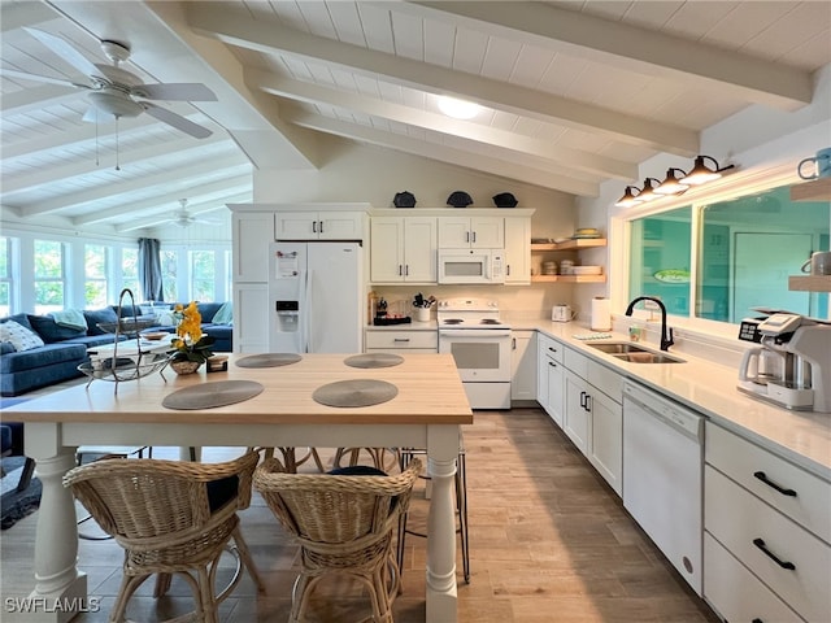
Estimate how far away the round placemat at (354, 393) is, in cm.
170.1
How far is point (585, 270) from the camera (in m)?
4.051
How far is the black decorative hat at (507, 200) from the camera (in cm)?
444.1
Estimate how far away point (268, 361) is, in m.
2.371
